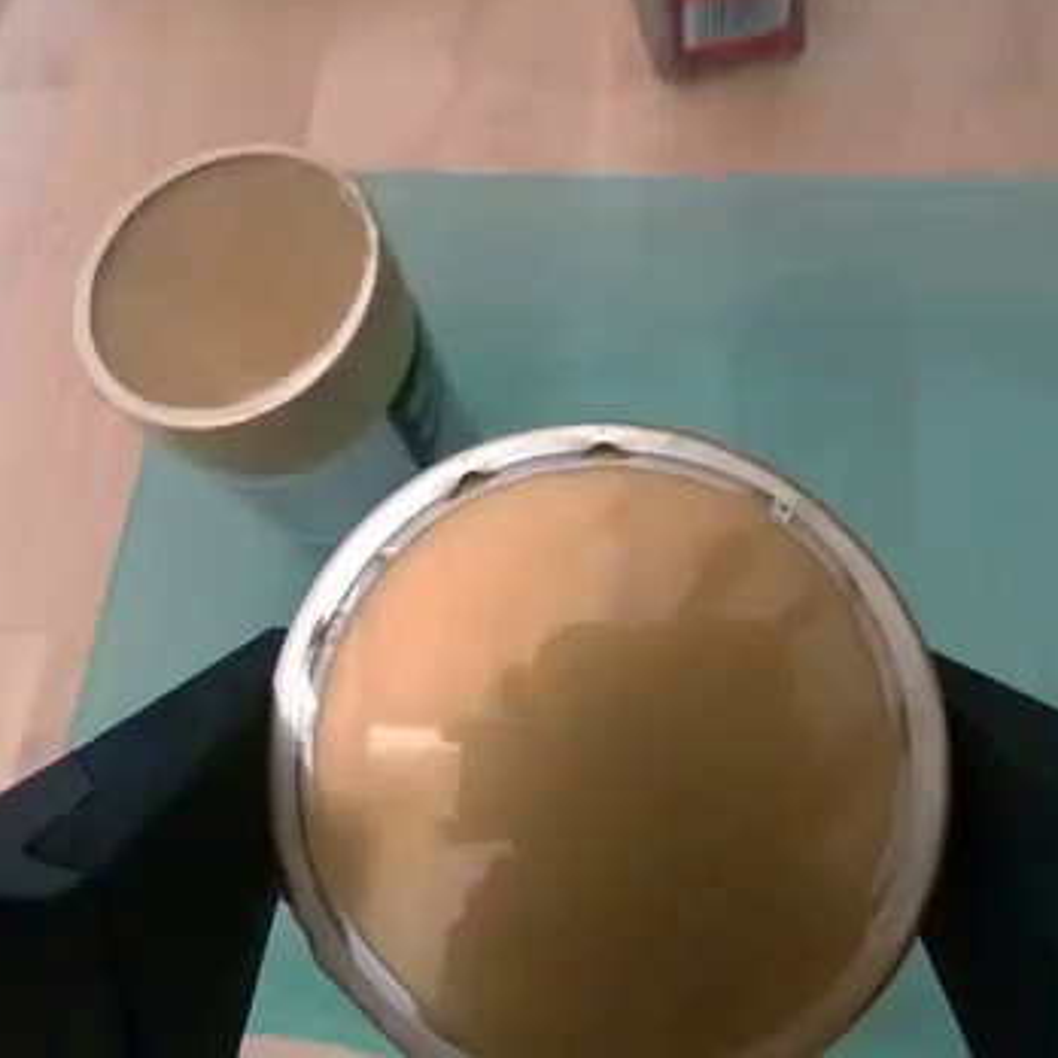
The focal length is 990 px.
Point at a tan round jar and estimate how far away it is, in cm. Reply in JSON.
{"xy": [606, 764], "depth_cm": 8.4}
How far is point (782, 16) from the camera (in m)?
0.287
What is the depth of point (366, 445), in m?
0.188
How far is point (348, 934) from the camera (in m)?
0.083
